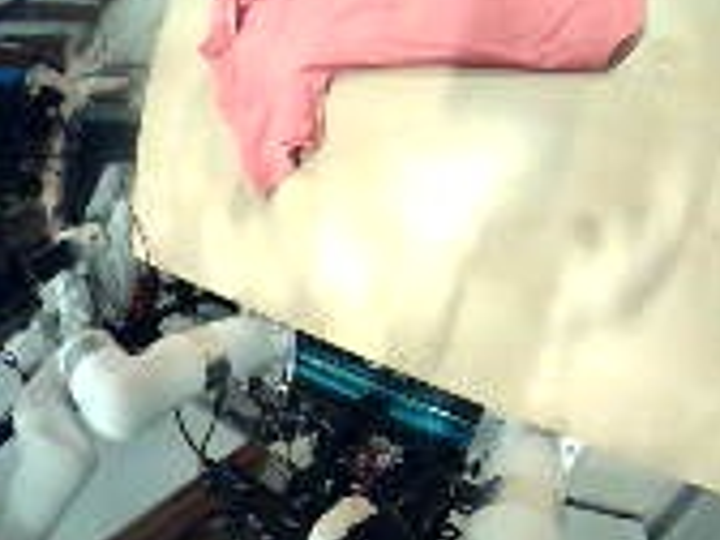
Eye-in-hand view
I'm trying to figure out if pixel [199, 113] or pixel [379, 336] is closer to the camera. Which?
pixel [379, 336]
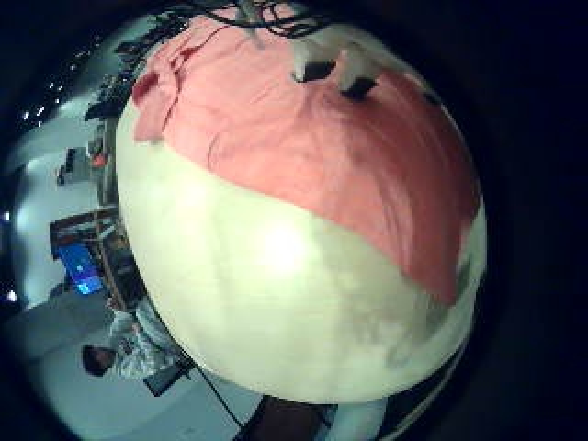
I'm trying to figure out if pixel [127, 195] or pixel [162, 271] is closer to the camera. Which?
pixel [162, 271]
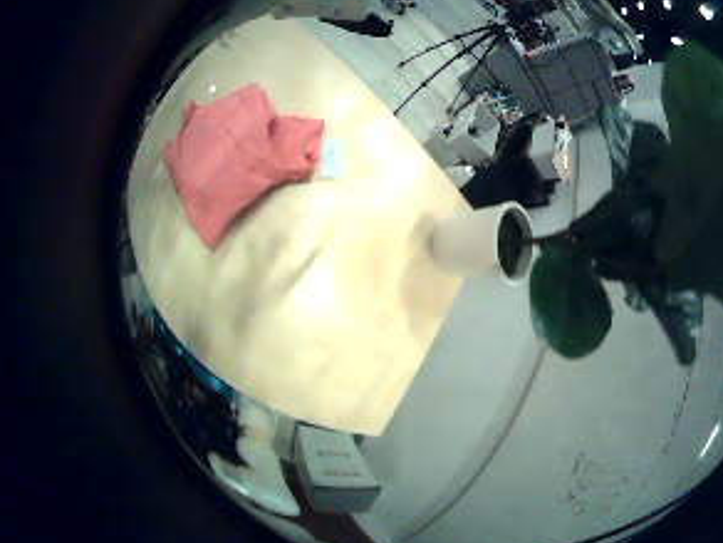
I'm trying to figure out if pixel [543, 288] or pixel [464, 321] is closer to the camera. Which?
pixel [543, 288]
